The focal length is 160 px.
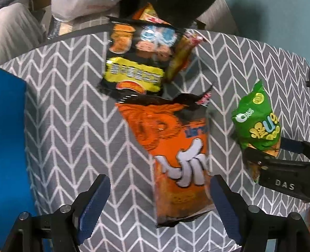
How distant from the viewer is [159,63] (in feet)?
0.526

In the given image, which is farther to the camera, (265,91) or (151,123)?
(265,91)

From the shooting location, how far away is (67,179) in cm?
19.2

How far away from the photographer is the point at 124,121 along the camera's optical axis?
20.4 centimetres

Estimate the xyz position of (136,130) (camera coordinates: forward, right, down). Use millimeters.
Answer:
(151, -17, 4)

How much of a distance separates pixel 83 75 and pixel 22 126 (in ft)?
0.411

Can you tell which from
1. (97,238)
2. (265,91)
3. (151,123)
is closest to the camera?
(151,123)

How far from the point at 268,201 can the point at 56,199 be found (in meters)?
0.355

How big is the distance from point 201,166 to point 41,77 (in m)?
0.253

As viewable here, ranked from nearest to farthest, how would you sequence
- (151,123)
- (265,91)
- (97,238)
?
(151,123) → (97,238) → (265,91)

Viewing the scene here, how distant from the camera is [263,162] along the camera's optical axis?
141 mm

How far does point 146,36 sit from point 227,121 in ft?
0.517

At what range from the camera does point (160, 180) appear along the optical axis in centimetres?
15.5

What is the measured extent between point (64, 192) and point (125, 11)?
0.542 metres

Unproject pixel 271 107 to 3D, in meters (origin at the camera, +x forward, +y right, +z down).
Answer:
(0.227, 0.204, -0.036)

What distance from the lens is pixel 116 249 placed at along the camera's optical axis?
189 mm

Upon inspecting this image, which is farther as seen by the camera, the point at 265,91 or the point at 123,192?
the point at 265,91

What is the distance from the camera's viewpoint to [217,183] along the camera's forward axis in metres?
0.096

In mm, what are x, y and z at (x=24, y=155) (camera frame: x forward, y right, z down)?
(185, -200, 41)

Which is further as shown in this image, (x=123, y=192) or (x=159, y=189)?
(x=123, y=192)

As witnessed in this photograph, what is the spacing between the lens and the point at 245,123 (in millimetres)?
161

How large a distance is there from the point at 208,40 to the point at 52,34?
468mm

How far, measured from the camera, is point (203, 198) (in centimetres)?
14.3
